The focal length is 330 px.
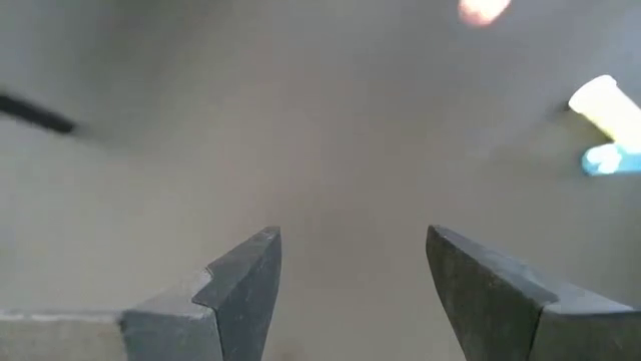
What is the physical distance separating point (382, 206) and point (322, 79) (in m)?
0.107

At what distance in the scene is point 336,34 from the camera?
0.252 m

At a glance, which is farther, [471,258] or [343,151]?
[343,151]

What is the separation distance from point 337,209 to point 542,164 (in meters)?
0.171

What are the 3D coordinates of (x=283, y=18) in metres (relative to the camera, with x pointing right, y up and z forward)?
(-0.030, 0.127, 0.249)

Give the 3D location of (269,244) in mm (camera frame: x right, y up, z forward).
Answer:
(-14, -16, 88)

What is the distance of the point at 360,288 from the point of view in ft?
0.790

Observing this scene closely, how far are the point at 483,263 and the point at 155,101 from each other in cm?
24.2

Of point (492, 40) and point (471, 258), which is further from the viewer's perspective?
point (492, 40)

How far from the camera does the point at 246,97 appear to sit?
24.3 cm

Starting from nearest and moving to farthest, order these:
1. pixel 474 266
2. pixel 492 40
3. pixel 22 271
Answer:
1. pixel 474 266
2. pixel 22 271
3. pixel 492 40

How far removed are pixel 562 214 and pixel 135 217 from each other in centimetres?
32.8

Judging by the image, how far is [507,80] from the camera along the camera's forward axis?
26.1cm

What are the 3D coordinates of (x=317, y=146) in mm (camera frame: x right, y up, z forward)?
(-4, 28, 245)

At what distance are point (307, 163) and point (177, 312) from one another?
19.3cm

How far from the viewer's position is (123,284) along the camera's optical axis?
0.226 m

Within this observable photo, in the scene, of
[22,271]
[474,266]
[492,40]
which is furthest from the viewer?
[492,40]

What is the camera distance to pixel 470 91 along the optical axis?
0.258 metres

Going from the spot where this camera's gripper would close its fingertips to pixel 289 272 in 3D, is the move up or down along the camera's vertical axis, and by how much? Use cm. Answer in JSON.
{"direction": "down", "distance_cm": 4.6}

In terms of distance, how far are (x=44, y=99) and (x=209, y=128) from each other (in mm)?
119

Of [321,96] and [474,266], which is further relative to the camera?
[321,96]

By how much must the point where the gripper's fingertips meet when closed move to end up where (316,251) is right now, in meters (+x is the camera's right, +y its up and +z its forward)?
(-0.015, -0.031, 0.130)

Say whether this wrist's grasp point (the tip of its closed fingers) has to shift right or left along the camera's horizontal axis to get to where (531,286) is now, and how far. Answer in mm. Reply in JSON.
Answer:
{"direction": "right", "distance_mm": 31}

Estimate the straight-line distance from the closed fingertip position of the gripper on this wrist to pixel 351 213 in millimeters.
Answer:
135

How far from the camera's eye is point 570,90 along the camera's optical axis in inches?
10.45

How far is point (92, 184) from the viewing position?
0.753 ft

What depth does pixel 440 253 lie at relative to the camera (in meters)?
0.094
